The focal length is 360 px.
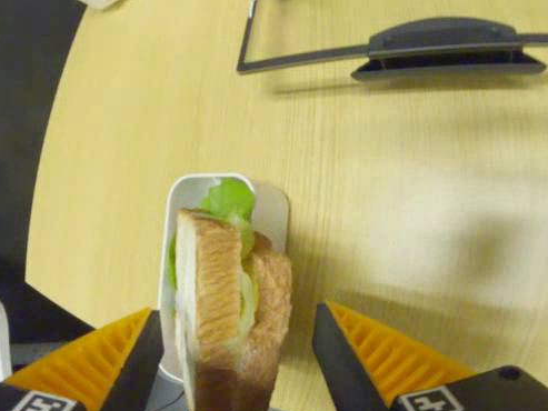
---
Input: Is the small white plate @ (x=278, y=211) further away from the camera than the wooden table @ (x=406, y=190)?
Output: yes
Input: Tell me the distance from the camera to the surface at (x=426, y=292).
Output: 17.2 centimeters
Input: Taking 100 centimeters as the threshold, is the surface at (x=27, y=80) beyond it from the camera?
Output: no
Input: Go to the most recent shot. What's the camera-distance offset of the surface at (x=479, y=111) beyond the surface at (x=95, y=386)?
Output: 8.7 centimeters
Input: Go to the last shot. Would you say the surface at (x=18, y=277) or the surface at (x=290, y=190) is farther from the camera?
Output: the surface at (x=18, y=277)
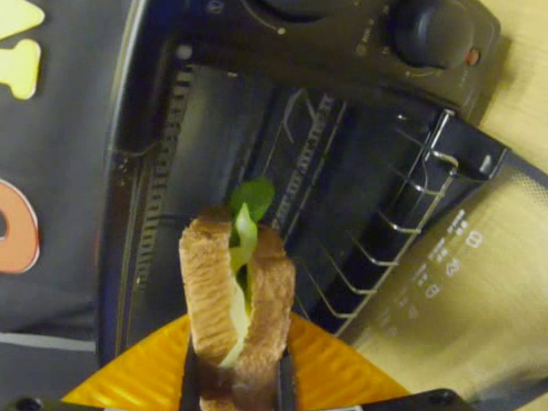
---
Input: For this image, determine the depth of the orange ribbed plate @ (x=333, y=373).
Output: 9.4 centimeters
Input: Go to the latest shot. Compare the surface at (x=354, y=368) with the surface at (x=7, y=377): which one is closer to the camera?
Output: the surface at (x=354, y=368)
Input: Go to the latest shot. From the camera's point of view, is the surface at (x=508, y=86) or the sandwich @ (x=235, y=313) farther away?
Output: the surface at (x=508, y=86)
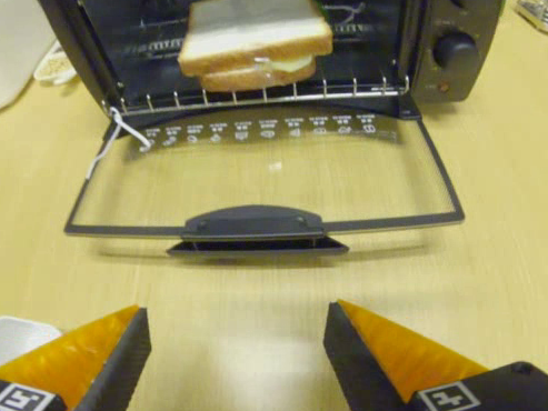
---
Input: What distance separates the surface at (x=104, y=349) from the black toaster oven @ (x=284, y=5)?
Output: 26.7 centimeters
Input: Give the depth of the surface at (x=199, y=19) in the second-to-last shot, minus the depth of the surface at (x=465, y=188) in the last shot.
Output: -14.5 centimeters
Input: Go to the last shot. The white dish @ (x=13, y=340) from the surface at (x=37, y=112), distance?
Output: 30.9 centimeters
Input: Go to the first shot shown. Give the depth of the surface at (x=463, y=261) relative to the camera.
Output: 16.5 centimeters
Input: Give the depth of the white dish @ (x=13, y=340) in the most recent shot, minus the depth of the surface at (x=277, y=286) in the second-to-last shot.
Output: 6.5 centimeters
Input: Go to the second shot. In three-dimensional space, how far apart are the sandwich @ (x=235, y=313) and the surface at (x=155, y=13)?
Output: 10.8 centimeters
